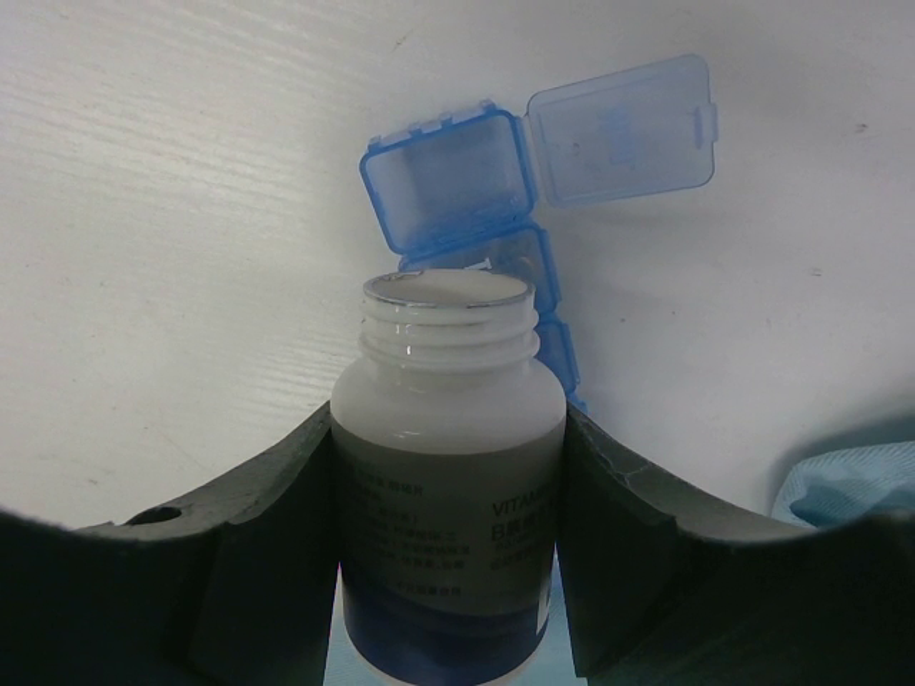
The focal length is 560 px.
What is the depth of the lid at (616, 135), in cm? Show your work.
True span ≈ 3.8 cm
Opposite edges: (539, 151), (714, 116)
Apparent span = sqrt((714 - 539)^2 + (151 - 116)^2) = 178 px
Depth = focal length * true span / apparent span = 560 * 3.8 / 178 = 12.0 cm
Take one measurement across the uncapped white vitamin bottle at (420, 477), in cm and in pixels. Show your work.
True span ≈ 4.5 cm
Opposite edges: (336, 477), (559, 477)
Apparent span = 559 - 336 = 223 px
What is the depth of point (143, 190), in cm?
15.2
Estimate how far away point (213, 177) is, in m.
0.151
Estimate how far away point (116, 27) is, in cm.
13.3
